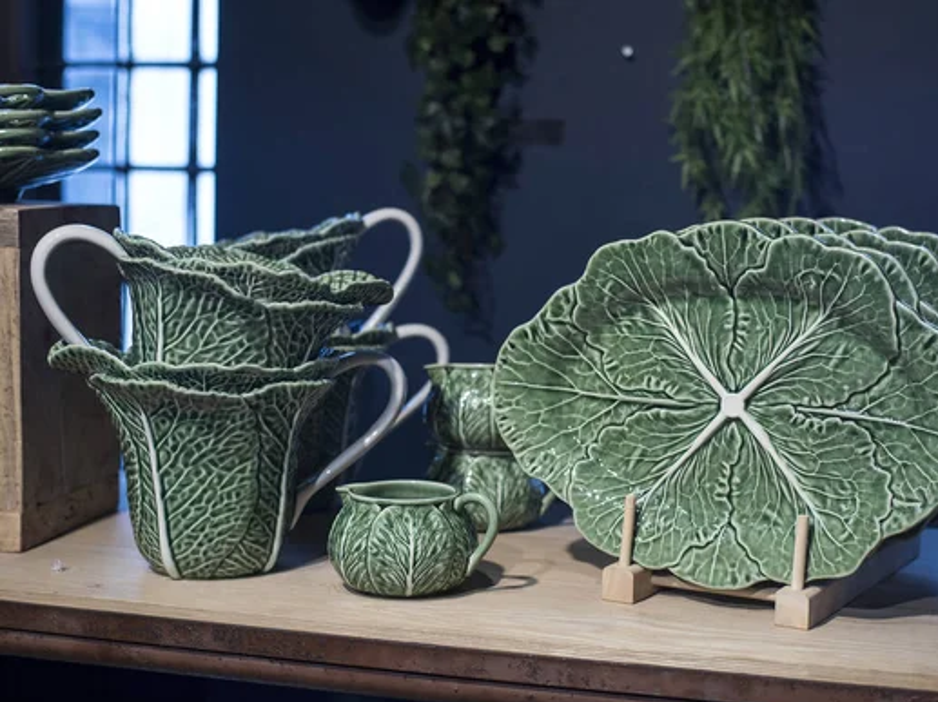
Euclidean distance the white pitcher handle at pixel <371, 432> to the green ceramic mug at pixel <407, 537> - 0.5 feet
